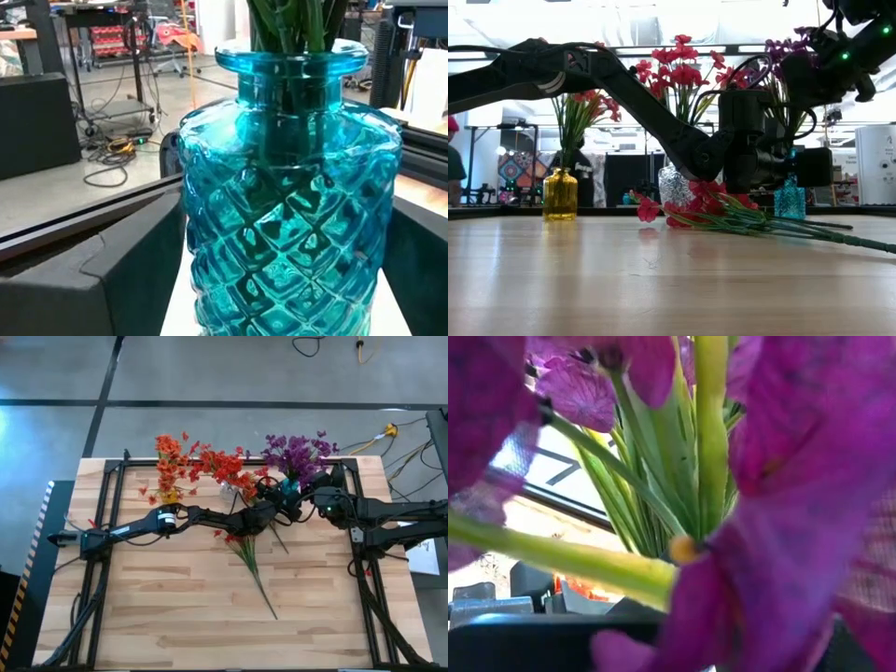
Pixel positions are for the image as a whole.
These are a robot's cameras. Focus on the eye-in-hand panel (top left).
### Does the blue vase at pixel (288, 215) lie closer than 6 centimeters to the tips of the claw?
yes

